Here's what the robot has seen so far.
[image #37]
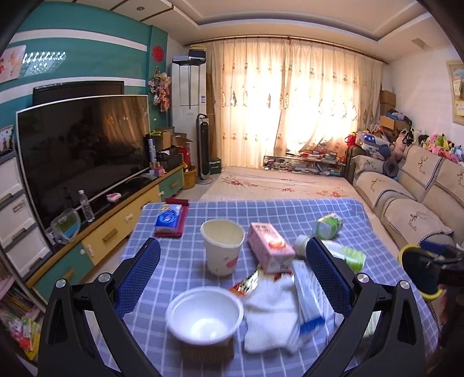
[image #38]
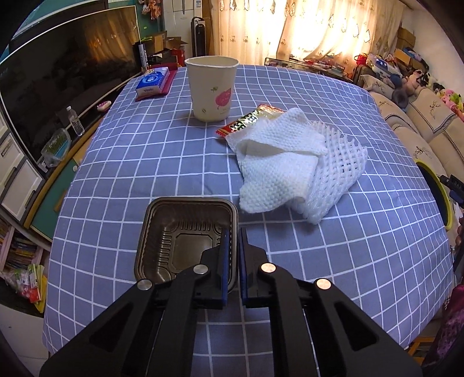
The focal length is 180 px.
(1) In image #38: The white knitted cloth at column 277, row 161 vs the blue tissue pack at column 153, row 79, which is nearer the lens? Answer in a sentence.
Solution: It's the white knitted cloth.
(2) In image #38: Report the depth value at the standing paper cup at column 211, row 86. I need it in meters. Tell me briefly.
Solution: 0.18 meters from the camera.
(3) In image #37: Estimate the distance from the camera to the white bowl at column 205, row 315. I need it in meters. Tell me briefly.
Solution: 0.20 meters or so.
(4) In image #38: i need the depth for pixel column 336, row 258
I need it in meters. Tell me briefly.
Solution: Somewhere near 0.13 meters.
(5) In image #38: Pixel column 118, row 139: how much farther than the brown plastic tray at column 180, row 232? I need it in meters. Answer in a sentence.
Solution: Depth difference is 0.08 meters.
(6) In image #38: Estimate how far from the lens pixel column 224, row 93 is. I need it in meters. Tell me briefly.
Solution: Somewhere near 0.19 meters.
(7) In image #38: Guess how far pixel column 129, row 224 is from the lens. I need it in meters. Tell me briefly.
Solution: Around 0.14 meters.
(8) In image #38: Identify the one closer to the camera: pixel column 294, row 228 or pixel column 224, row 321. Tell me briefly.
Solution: Should be pixel column 224, row 321.
